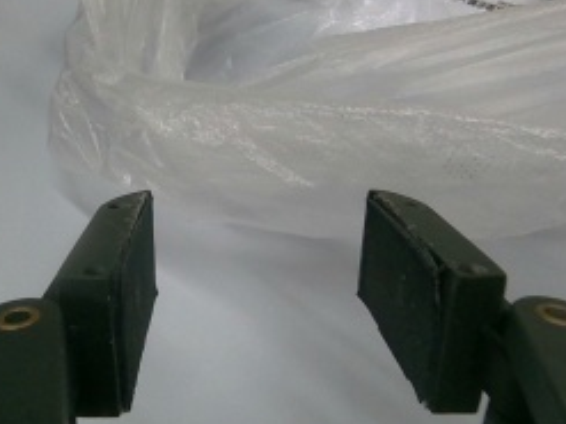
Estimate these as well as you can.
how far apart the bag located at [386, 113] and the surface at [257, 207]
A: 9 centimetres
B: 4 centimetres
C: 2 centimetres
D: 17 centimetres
B: 4 centimetres
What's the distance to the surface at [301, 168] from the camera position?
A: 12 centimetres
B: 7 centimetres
A: 12 centimetres
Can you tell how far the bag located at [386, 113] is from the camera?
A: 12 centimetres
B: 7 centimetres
A: 12 centimetres
